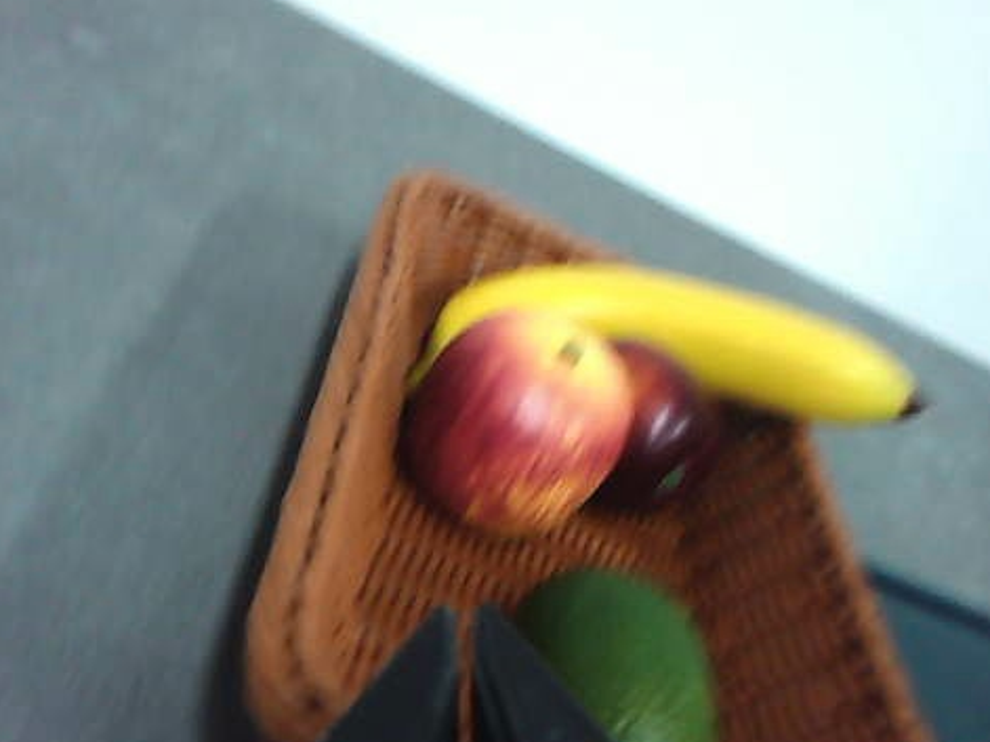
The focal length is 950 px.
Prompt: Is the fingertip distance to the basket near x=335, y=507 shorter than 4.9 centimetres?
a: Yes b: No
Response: b

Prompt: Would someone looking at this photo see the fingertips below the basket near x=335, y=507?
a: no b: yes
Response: b

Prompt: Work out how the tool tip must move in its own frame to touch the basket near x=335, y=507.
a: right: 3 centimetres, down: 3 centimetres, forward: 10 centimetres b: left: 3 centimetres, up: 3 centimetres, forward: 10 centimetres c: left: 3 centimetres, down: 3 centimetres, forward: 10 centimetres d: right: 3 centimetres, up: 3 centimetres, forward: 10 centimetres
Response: c

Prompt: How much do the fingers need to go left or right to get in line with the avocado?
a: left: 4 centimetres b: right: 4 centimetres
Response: b

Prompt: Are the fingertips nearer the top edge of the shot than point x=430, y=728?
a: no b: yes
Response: b

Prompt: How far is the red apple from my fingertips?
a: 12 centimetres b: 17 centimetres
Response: b

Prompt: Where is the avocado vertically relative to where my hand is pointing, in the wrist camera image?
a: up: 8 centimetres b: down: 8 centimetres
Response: b

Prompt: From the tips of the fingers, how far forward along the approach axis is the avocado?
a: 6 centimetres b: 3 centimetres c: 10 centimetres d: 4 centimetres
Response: c

